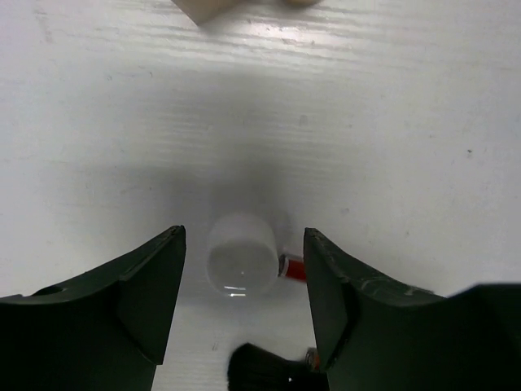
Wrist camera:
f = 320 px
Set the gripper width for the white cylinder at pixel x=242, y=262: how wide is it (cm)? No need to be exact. 4cm.
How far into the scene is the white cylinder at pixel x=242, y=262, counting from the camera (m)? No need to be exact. 0.18m.
